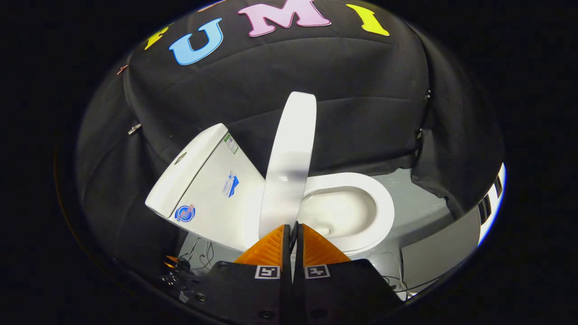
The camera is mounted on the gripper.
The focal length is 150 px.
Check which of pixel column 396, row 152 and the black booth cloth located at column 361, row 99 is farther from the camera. The more distant is pixel column 396, row 152.
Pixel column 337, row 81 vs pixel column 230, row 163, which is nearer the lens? Pixel column 230, row 163 is closest.
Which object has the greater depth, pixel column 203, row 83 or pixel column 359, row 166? Pixel column 359, row 166.
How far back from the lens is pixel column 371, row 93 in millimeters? Estimated at 576mm.
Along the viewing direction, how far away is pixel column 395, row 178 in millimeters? 868mm, roughly.
